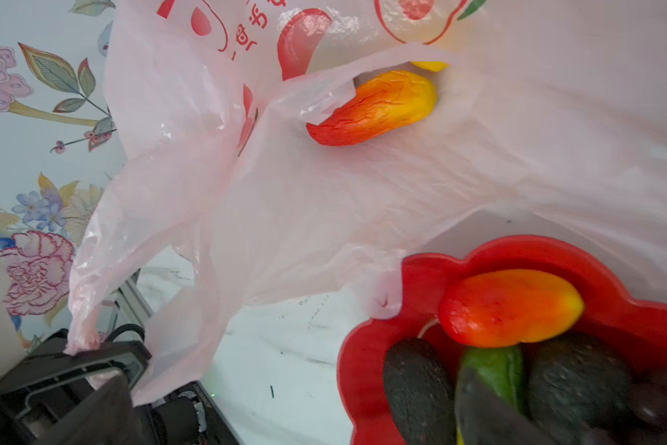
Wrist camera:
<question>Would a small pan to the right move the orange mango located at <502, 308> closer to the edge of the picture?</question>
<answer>no</answer>
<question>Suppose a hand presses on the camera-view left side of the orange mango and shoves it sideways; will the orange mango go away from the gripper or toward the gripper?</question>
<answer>away from the gripper</answer>
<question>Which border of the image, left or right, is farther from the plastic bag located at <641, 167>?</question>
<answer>left</answer>
